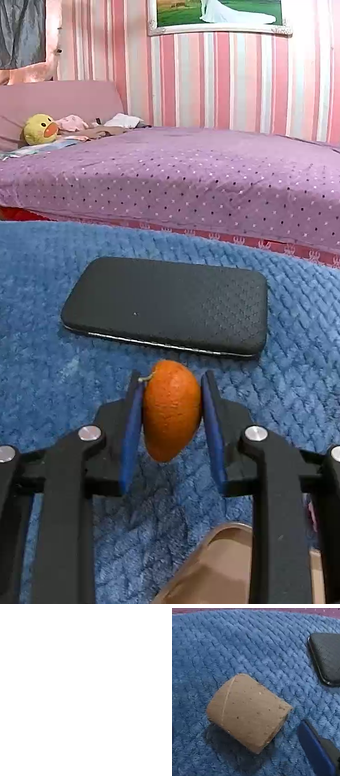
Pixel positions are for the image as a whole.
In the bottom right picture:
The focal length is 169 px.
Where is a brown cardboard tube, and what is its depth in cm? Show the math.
Position in the image: (249, 714)
Edges: (230, 734), (265, 687)
Span in pixels = √((265 - 230)² + (734 - 687)²) = 59 px
Real span ≈ 4.6 cm
Depth = focal length × real span / span in pixels = 169 × 4.6 / 59 = 13.2 cm
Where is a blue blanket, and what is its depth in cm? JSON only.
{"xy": [181, 667], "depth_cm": 19.6}
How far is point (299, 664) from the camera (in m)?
0.19
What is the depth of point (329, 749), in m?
0.07
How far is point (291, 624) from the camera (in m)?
0.24
